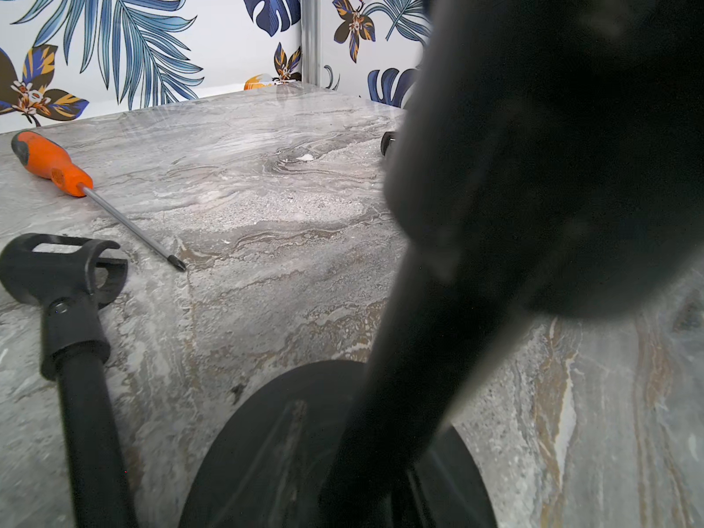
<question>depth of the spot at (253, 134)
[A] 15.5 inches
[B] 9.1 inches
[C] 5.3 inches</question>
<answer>[A] 15.5 inches</answer>
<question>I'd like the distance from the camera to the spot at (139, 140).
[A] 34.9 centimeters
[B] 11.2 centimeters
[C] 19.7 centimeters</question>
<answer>[A] 34.9 centimeters</answer>
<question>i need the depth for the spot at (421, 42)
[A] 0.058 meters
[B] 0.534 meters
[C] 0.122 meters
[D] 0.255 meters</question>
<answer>[B] 0.534 meters</answer>
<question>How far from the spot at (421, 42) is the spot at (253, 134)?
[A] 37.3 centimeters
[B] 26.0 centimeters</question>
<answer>[A] 37.3 centimeters</answer>
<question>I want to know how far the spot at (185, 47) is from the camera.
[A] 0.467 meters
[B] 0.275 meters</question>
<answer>[A] 0.467 meters</answer>
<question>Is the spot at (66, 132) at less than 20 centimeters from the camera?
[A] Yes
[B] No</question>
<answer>[B] No</answer>
